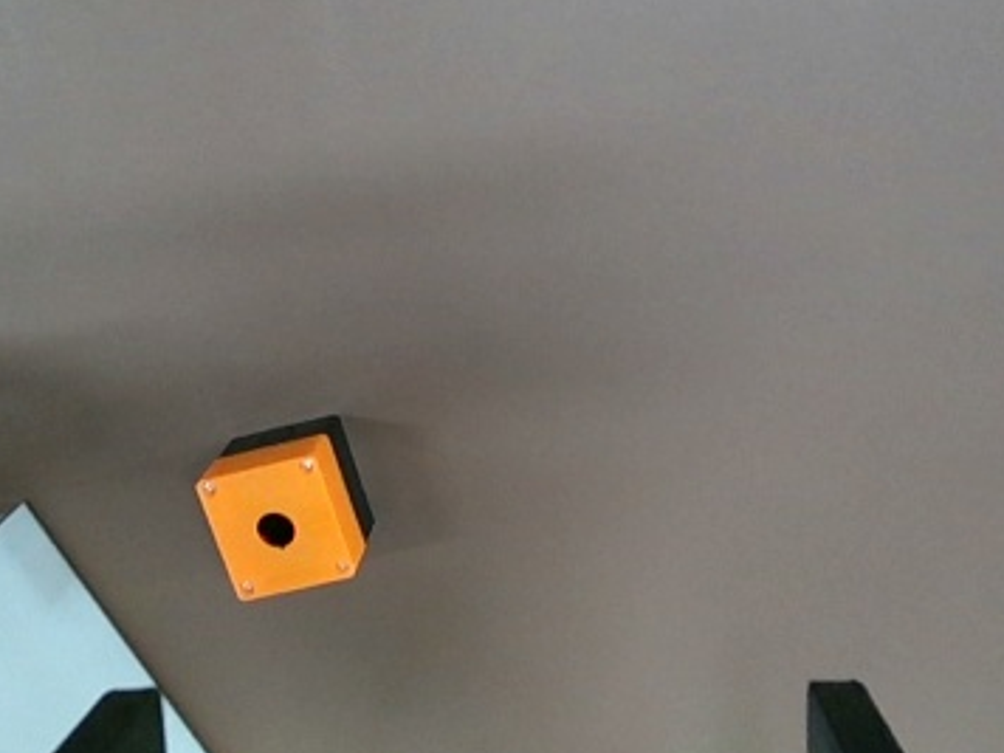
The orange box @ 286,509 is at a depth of 0.61 m.
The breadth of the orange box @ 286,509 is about 0.09 m.
